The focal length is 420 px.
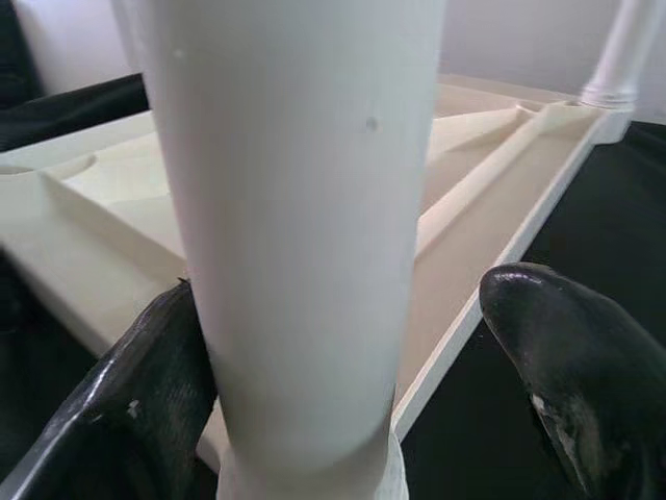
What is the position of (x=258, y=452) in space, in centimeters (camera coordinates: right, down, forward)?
(-1.3, 3.6, 7.4)

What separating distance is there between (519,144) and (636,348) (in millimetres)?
305

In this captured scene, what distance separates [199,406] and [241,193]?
0.04 metres

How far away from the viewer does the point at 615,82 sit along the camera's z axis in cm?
36.5

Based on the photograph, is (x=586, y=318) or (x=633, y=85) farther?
(x=633, y=85)

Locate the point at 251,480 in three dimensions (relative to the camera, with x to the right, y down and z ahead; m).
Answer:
(-0.015, 0.044, 0.079)

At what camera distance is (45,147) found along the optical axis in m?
0.30

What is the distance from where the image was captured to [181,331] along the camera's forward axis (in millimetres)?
67

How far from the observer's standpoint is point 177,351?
0.07 m

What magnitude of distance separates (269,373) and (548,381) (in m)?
0.05

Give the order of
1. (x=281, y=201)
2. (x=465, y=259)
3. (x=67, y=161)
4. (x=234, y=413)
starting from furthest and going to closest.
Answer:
(x=67, y=161)
(x=465, y=259)
(x=234, y=413)
(x=281, y=201)

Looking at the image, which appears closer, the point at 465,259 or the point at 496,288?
the point at 496,288

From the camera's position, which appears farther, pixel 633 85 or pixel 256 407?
pixel 633 85

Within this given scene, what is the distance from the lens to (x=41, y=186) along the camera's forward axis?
280 mm

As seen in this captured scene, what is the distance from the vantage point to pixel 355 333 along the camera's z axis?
0.06 meters

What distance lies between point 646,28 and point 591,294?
41.6cm

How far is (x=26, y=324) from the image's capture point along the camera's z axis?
21.9 centimetres

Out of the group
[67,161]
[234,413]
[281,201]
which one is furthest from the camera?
[67,161]

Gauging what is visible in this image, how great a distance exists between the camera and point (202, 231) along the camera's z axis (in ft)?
0.19

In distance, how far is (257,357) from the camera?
0.204ft

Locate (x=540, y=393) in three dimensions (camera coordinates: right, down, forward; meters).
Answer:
(0.037, 0.026, 0.075)

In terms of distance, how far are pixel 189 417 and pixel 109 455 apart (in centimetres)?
1.2

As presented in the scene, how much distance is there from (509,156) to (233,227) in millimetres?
304
